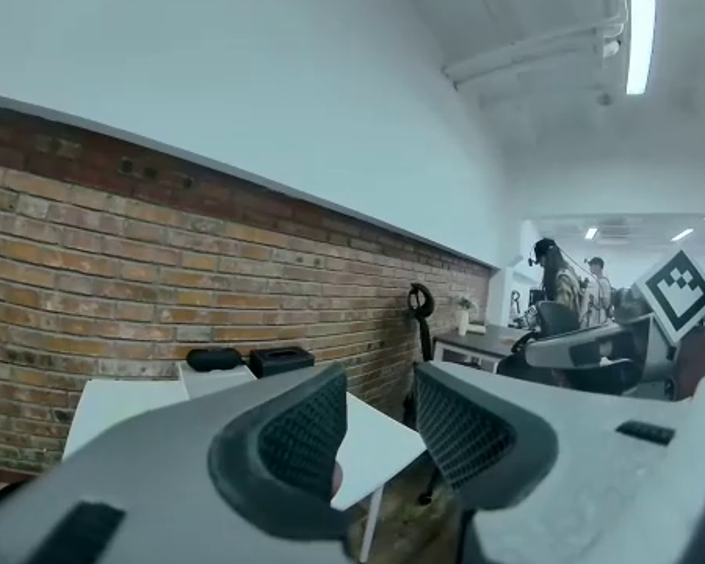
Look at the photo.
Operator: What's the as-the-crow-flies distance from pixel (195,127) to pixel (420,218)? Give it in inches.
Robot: About 42.8 in
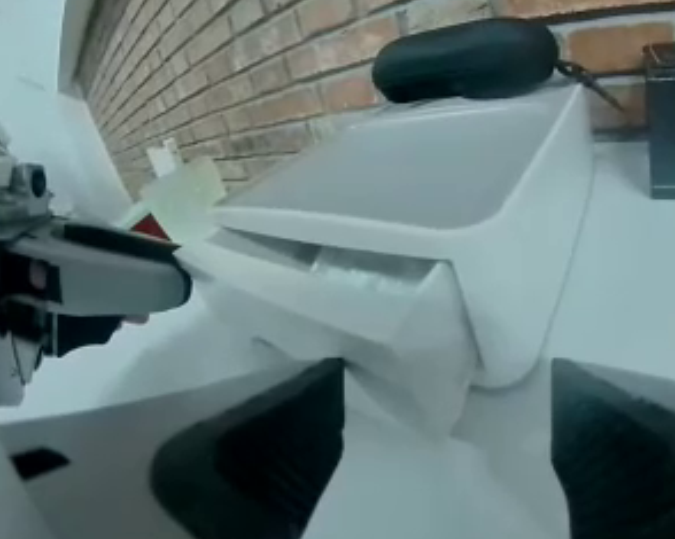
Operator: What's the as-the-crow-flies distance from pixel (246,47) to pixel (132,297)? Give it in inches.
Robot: About 21.6 in
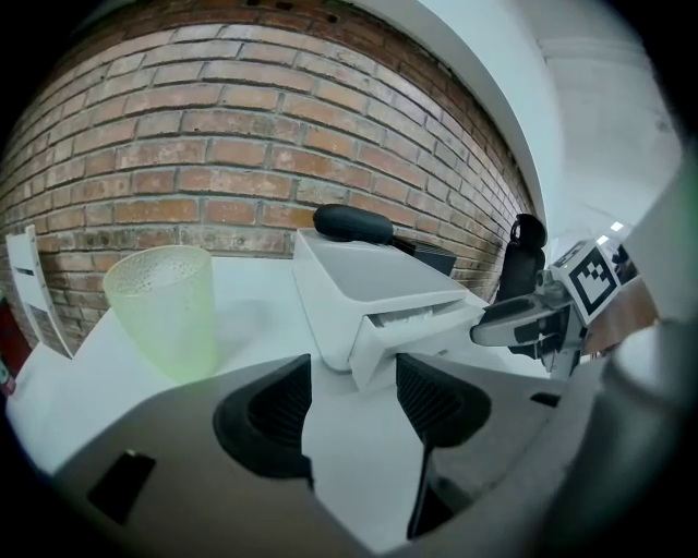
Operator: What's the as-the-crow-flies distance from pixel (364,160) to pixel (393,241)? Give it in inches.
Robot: About 8.3 in
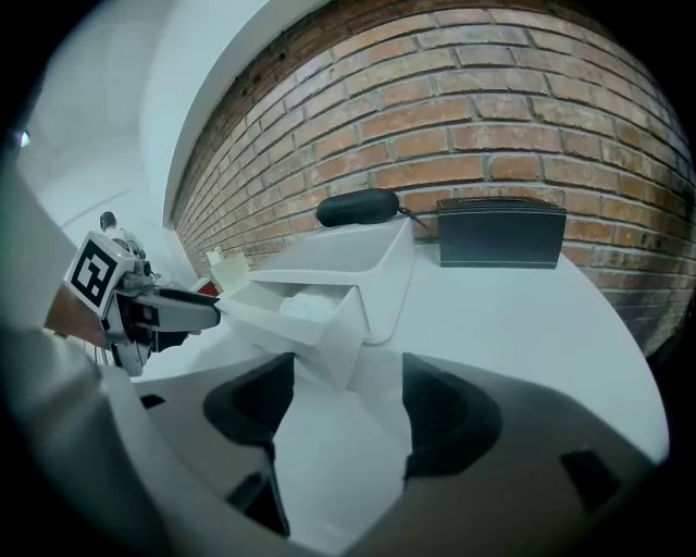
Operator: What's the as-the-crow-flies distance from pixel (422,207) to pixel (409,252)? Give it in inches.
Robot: About 5.9 in
